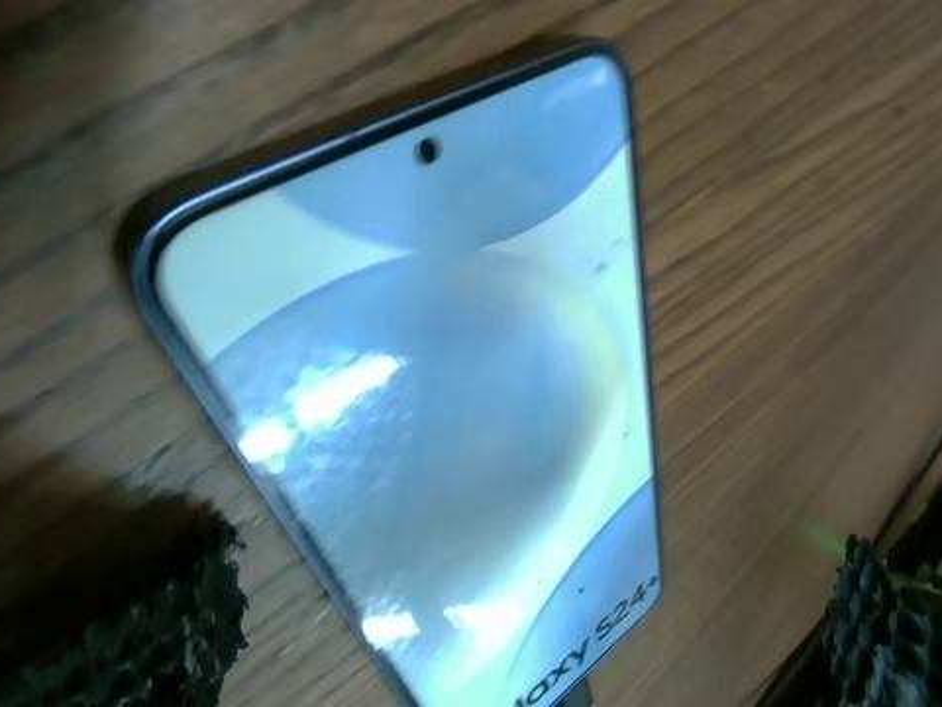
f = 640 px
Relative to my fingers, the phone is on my left.
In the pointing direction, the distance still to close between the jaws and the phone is 0.017 m.
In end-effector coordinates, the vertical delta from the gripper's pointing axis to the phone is 0.038 m up.
